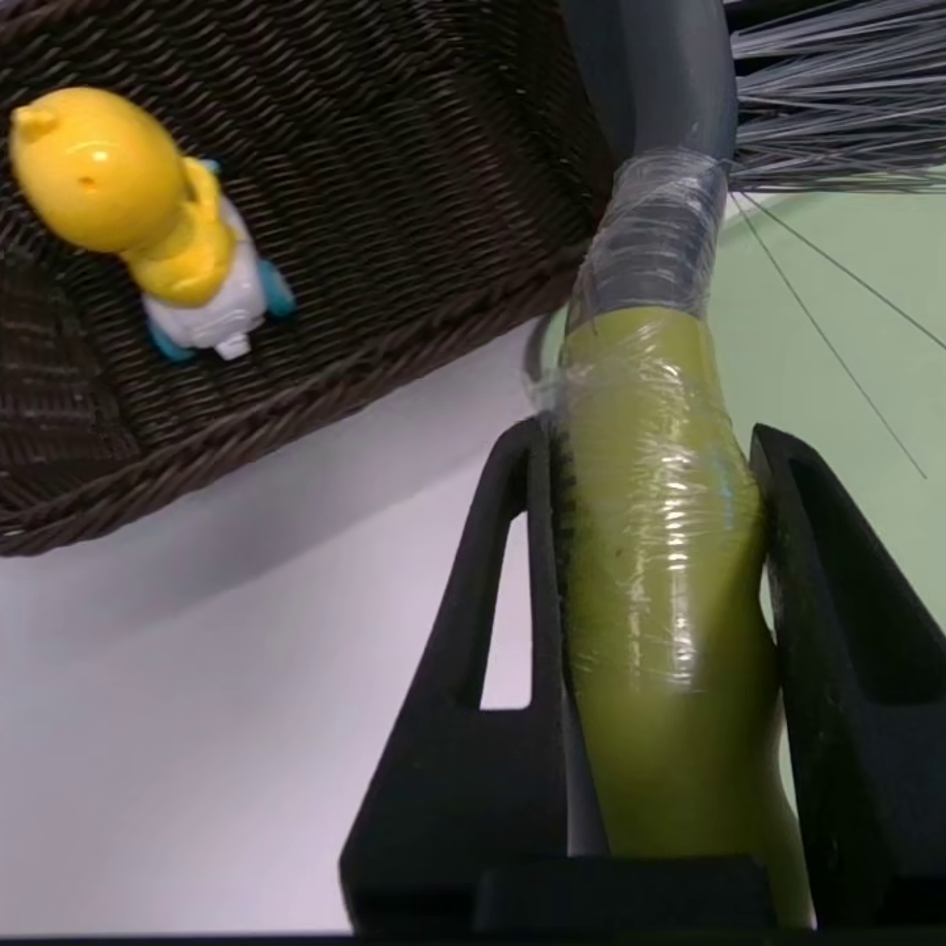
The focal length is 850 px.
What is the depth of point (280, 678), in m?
0.364
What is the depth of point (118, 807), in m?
0.354
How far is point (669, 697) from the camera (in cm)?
9.9
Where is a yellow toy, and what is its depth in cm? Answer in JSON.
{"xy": [128, 199], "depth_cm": 28.4}
